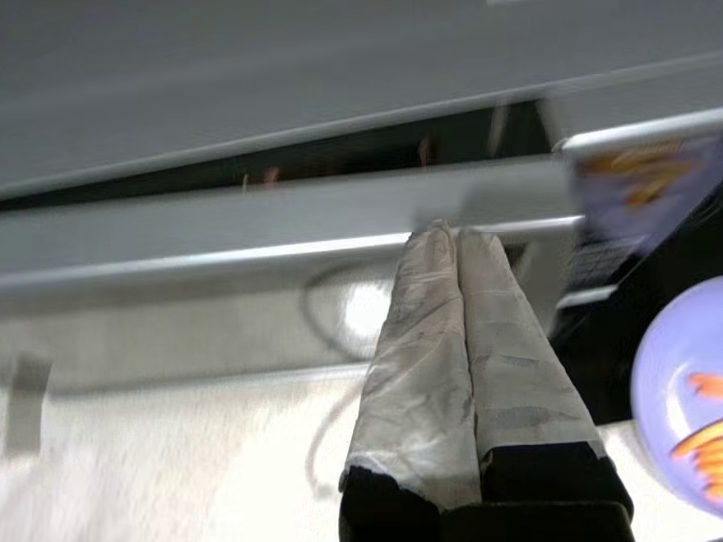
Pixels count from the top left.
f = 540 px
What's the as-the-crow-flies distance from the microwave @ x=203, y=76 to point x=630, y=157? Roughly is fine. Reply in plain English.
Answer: Around 21 centimeters.
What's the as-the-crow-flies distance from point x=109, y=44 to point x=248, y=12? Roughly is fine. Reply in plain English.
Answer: Around 7 centimeters.
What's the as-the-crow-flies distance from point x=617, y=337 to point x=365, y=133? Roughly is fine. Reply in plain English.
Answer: Around 34 centimeters.
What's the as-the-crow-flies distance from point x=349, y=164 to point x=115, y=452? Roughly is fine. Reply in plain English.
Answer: Around 40 centimeters.
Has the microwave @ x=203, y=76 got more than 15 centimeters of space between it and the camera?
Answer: yes
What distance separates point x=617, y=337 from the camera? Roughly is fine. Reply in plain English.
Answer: I'd estimate 46 centimeters.
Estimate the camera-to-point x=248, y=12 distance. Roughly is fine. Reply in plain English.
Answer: It's 28 centimeters away.
